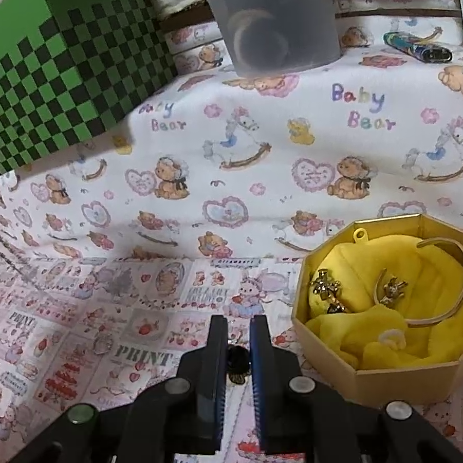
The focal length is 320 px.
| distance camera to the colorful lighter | 13.7 cm |
